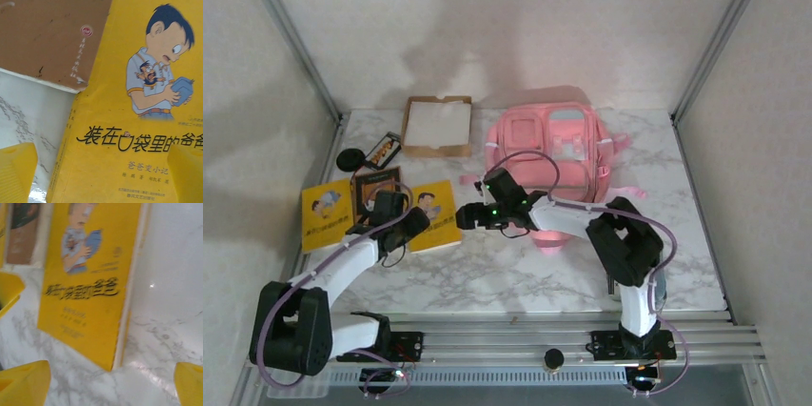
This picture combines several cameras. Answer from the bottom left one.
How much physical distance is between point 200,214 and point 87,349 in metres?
0.149

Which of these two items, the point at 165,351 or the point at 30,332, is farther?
the point at 30,332

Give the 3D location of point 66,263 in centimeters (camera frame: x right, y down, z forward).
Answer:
(-4.1, -4.9, 20.0)

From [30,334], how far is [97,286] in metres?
0.180

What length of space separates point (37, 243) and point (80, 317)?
0.121 m

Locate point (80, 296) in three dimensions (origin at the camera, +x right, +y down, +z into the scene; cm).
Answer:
(-2.1, -0.8, 17.8)

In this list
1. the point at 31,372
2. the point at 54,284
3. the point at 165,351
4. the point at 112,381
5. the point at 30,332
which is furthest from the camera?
the point at 30,332

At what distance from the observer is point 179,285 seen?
0.412 ft

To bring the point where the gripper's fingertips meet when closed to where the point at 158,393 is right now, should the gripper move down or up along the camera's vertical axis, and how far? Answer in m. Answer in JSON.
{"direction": "down", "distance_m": 0.037}

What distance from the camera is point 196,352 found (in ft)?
0.381

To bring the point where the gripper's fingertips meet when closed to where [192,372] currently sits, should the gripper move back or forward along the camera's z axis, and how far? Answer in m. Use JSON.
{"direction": "back", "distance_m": 0.020}

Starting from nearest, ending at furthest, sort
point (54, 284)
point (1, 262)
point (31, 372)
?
point (31, 372)
point (54, 284)
point (1, 262)

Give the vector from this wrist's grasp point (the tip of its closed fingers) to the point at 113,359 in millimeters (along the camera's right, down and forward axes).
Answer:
(5, 11, 51)

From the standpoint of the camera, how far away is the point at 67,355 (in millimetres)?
215

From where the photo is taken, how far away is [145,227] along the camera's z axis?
14.6cm

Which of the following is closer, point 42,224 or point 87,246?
point 87,246

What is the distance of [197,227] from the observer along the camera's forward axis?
0.118 meters

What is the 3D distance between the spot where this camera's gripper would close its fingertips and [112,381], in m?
0.085

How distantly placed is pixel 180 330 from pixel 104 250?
0.319 feet

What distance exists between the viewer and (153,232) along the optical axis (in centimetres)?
14.1

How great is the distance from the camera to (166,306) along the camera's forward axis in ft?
0.434

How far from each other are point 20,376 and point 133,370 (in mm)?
105

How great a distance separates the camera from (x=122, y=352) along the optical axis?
0.159m

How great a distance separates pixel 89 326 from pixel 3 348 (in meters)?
0.284

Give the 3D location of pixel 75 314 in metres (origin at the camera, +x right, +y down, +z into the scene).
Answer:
(-0.028, 0.011, 0.184)

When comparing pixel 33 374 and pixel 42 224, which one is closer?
pixel 33 374

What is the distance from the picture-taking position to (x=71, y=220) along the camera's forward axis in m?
0.197
